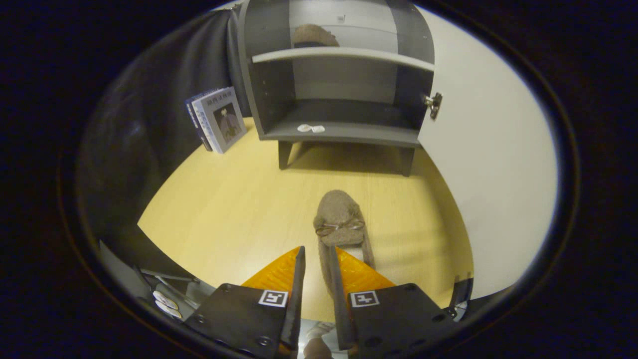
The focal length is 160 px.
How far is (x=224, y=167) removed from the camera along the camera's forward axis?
1.413 feet

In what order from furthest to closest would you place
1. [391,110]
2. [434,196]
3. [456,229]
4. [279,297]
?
[391,110] > [434,196] > [456,229] > [279,297]

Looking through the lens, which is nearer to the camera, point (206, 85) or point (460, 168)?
point (460, 168)

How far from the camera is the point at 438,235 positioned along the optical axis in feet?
0.898

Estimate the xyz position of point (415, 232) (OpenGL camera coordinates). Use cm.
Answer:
(19.1, -11.0, -28.4)

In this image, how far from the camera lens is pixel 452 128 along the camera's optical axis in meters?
0.173

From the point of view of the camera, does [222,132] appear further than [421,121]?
Yes

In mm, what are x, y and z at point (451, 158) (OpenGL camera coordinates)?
(194, 47, -188)

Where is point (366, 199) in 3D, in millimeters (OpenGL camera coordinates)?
(93, -34, -344)

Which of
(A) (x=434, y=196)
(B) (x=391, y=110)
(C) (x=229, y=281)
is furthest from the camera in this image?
(B) (x=391, y=110)

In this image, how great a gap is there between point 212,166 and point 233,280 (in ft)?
1.310

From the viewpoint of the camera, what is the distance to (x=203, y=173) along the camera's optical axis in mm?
417

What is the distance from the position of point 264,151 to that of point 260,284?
460 millimetres

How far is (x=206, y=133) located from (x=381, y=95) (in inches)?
24.06

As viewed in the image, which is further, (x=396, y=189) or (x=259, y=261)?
(x=396, y=189)

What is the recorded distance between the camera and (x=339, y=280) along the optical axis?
3.40 inches

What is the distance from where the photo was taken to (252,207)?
336 millimetres

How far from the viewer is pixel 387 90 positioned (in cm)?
42.5

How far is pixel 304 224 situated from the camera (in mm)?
308

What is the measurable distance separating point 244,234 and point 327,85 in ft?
1.780

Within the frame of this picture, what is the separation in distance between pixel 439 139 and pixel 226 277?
47.9cm

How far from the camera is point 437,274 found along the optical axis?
215 mm

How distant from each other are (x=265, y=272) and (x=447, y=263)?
13.67 inches
